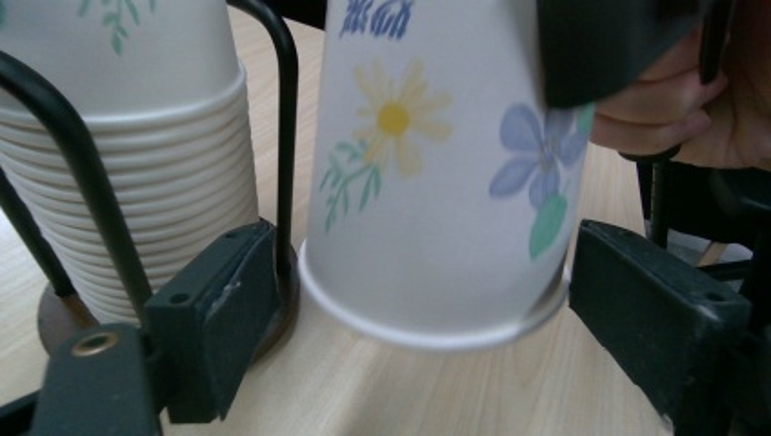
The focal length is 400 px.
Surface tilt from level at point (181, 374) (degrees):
65°
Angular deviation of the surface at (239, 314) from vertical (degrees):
11°
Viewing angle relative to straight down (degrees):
51°
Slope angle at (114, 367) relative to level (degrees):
23°
